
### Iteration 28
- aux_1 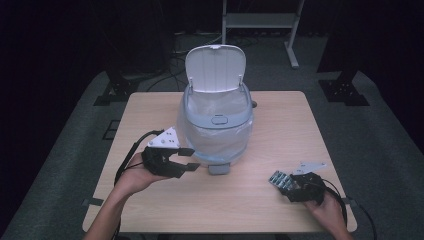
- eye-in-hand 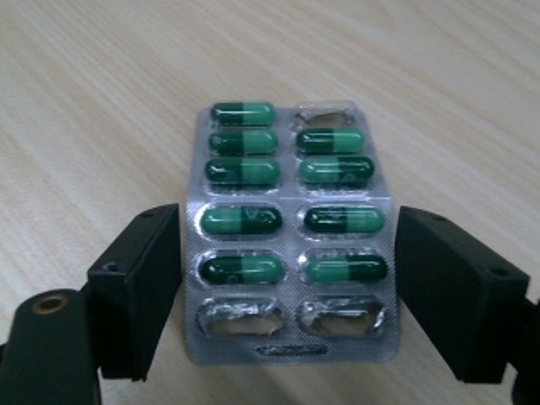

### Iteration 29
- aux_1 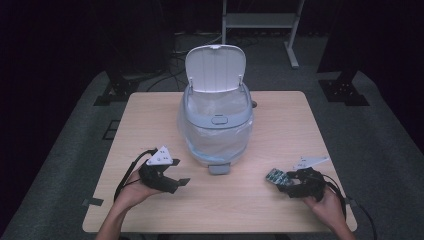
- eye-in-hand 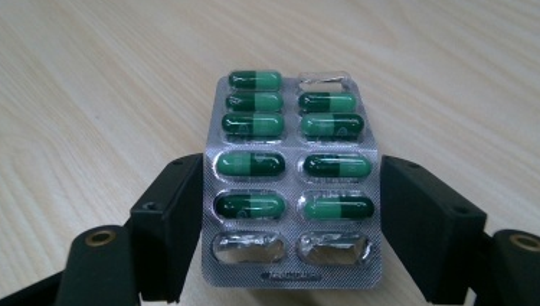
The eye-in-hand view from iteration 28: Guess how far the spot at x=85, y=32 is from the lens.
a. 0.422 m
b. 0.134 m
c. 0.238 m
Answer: b. 0.134 m
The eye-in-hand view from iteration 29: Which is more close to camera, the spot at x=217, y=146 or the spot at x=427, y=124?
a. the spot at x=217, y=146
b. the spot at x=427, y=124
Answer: a. the spot at x=217, y=146
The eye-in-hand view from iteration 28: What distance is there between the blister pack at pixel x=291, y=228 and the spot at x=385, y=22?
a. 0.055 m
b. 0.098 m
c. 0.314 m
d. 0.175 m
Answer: b. 0.098 m
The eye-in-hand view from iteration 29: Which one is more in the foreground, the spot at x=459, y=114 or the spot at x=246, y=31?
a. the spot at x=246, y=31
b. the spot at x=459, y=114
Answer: b. the spot at x=459, y=114
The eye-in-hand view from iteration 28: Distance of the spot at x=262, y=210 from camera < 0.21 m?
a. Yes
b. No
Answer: a. Yes
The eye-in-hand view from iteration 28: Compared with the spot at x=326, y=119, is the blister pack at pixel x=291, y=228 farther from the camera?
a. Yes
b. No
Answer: b. No
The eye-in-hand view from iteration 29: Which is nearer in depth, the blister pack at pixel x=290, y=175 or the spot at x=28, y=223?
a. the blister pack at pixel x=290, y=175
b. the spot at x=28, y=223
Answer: a. the blister pack at pixel x=290, y=175
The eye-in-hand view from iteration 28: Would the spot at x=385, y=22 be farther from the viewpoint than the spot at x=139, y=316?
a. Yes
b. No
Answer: a. Yes
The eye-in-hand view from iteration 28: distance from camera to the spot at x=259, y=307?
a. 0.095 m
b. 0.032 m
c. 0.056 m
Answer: a. 0.095 m
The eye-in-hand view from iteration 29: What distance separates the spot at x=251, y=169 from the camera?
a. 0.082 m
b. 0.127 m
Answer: a. 0.082 m
